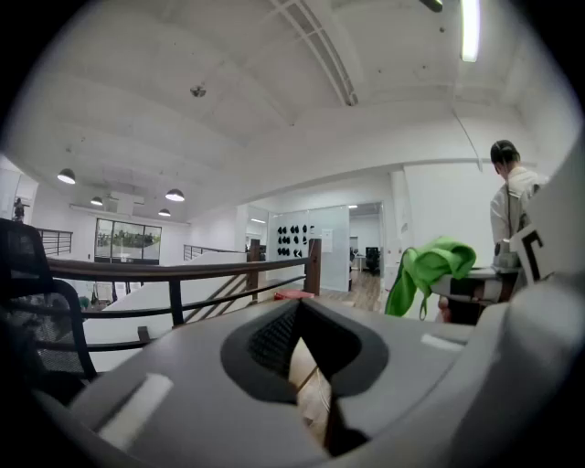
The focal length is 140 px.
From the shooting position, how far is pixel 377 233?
5038 millimetres

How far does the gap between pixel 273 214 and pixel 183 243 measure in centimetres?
446.7

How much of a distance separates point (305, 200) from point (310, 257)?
9.407 ft

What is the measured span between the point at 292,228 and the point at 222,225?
7.179ft

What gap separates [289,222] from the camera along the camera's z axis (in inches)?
182.23

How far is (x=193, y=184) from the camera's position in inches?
166.40

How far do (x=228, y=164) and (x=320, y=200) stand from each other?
9.535ft

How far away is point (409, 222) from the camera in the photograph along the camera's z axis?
147.1cm

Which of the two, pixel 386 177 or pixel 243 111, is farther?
pixel 386 177

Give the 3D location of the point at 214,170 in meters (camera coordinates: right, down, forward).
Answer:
(-2.570, -1.952, 3.774)

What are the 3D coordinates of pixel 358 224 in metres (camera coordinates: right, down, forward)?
(2.651, -0.315, 5.448)

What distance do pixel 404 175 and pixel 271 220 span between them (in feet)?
13.042

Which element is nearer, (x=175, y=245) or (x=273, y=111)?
(x=273, y=111)

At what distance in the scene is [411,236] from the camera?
131.8 centimetres

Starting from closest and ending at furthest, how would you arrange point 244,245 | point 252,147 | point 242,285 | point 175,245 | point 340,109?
point 340,109 < point 242,285 < point 252,147 < point 244,245 < point 175,245

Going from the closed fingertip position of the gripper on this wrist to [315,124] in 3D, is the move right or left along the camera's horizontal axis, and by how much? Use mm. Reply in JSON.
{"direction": "right", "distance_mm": 347}

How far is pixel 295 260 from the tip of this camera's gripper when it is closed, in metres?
1.378

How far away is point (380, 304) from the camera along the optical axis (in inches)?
91.90

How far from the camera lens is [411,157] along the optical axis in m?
1.209

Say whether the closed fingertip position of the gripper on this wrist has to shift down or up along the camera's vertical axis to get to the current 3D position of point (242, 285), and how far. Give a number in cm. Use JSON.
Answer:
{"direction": "down", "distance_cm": 100.8}

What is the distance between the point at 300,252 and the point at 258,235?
1.487 metres

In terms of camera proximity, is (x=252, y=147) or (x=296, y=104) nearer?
(x=296, y=104)

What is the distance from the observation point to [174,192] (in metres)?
2.752

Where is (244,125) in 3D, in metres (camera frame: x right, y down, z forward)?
(-1.079, -2.257, 2.384)

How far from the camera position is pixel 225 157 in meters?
3.300

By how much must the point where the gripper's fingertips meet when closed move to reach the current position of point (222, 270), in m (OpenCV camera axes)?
(-0.463, 0.186, 0.673)

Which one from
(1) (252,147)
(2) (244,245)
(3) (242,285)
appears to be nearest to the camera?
(3) (242,285)
